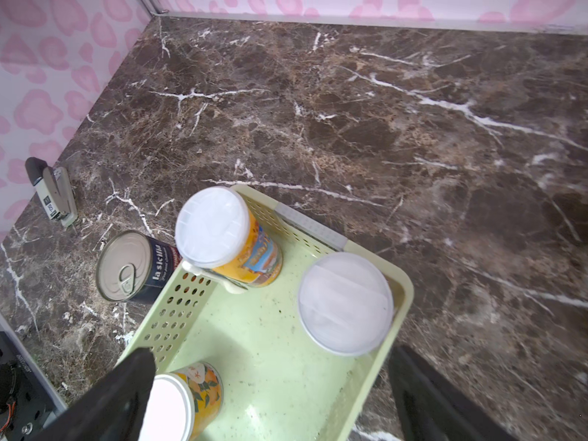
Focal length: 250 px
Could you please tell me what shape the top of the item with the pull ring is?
Round, like a circle.
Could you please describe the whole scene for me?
A pale green tray sits on a dark brown marbled surface with white veins, and it holds containers with white lids, two of them with yellow sides. A dark can with a pull ring stands beside the tray, and a small black and silver object lies further to the left. Pink patterned material borders the surface, and dark blurry gripper fingers are visible at the bottom.
Along the viewing direction, how far away is the spot at pixel (385, 418)? Use a full sentence.
From where the picture was taken, the spot at pixel (385, 418) is about 25.5 centimeters away.
which one closer to camera, the spot at (52, 195) or the spot at (127, 268)? Use a full sentence.
Between the spot at (127, 268) and the spot at (52, 195), the nearer to the camera turns out to be the spot at (127, 268).
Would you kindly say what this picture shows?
It shows a light green tray holding white-lidded containers on a dark marbled surface, with a dark can just outside it.
From where this photo was taken, how far away is the spot at pixel (115, 395)? Use a full sentence.
The distance between the camera and the spot at pixel (115, 395) comes out to 6.7 centimeters.
Between the spot at pixel (3, 290) and the spot at pixel (432, 207), what's closest to the camera? Use a full sentence.
In the comparison between the spot at pixel (3, 290) and the spot at pixel (432, 207), the closer to the camera is the spot at pixel (432, 207).
